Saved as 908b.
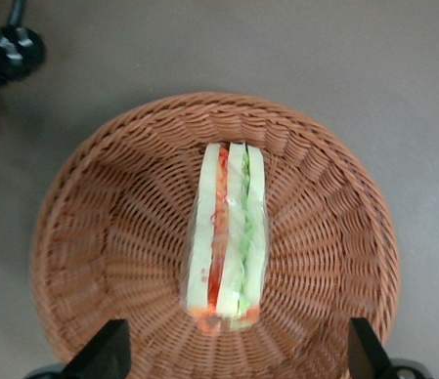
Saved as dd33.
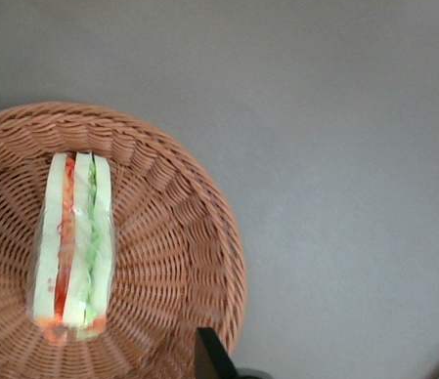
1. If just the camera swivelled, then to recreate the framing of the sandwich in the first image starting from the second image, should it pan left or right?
left
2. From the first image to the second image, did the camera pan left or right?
right
